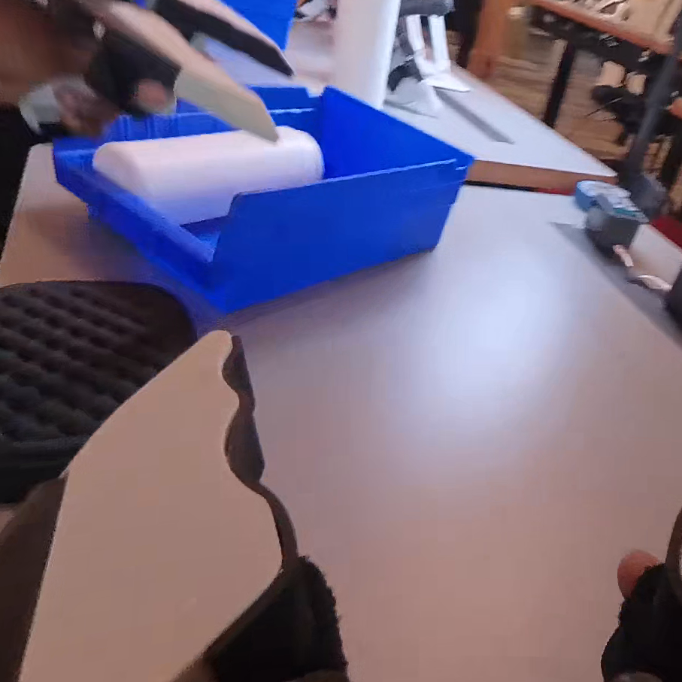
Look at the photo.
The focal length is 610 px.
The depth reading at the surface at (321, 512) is 34.3 centimetres.
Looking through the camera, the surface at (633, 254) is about 72.9 centimetres away.
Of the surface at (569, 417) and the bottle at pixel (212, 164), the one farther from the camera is the bottle at pixel (212, 164).
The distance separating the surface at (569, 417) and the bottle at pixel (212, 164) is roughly 37.1 centimetres.
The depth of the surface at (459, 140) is 88.2 centimetres.
